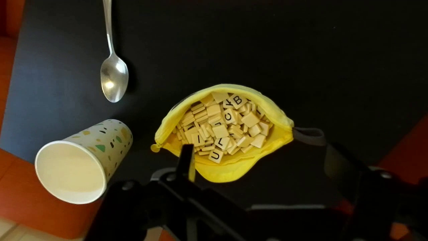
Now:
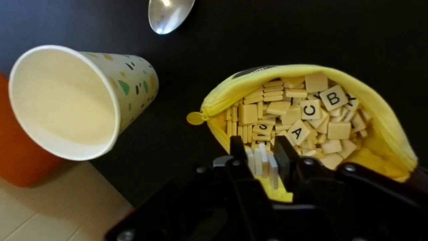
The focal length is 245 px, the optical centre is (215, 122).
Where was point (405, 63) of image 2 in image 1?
[278, 58]
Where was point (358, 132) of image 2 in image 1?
[264, 115]
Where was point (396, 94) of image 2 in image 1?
[284, 78]
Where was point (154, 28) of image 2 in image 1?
[110, 100]
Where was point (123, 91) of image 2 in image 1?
[101, 151]
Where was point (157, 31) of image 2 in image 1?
[112, 101]
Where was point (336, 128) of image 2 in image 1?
[248, 118]
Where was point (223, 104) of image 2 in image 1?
[166, 134]
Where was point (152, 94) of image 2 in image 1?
[128, 141]
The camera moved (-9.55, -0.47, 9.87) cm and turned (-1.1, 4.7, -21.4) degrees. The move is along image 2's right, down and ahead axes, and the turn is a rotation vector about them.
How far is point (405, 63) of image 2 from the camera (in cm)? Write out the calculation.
In image 1: (278, 58)
Lens distortion: small
Corrected for the turn = (278, 58) rotated by (1.1, -4.7, 21.4) degrees = (277, 78)
Disparity in x = 277 - 405 = -128 px
Pixels from centre = 277 - 215 = 62 px
Depth = (focal length * move right - pixels from centre * move ahead) / disparity = (245 * (-9.55) - 62 * 9.87) / (-128) = (-2339.75 - 611.94) / (-128) = -2951.69 / (-128) = 23.1 cm
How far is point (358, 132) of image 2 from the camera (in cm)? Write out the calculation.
In image 1: (264, 115)
Lens distortion: small
Corrected for the turn = (264, 115) rotated by (1.1, -4.7, 21.4) degrees = (244, 125)
Disparity in x = 244 - 358 = -114 px
Pixels from centre = 244 - 215 = 29 px
Depth = (focal length * move right - pixels from centre * move ahead) / disparity = (245 * (-9.55) - 29 * 9.87) / (-114) = (-2339.75 - 286.23) / (-114) = -2625.98 / (-114) = 23.0 cm
